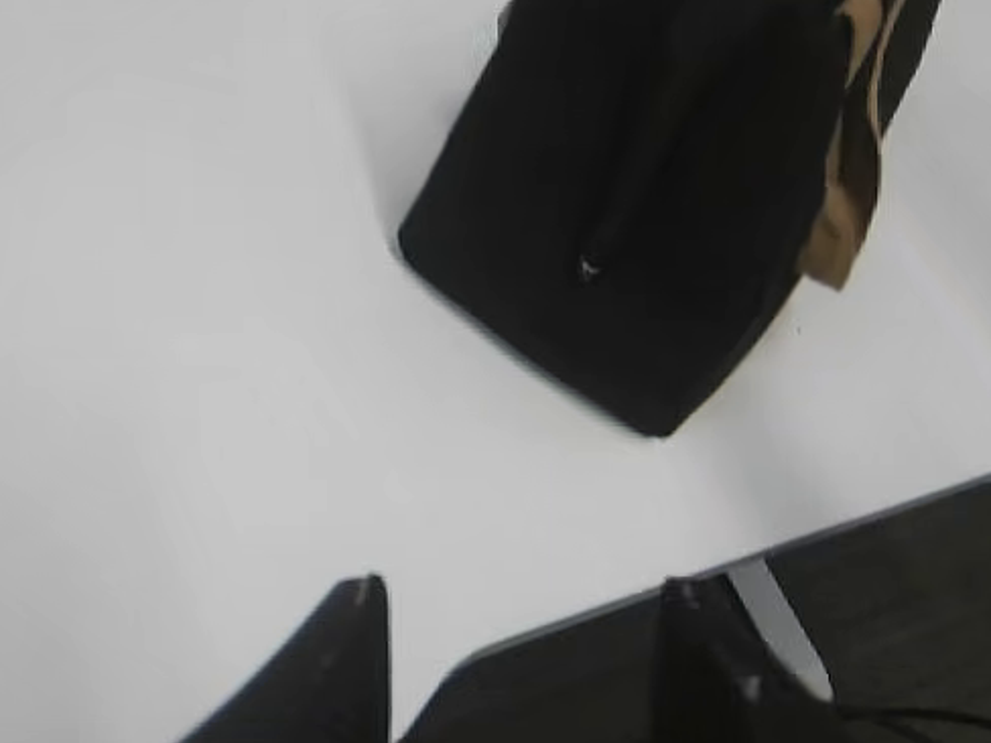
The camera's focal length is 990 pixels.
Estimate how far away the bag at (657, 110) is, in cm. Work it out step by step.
Real size: about 15.3 cm
Endpoints: (501, 36), (869, 212)
Size in the image = sqrt((869 - 501)^2 + (212 - 36)^2) = 408 px
Depth = focal length * real size / size in the image = 990 * 15.3 / 408 = 37.1 cm
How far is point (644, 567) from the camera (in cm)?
35.5
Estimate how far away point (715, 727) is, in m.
0.092
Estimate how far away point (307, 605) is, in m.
0.319
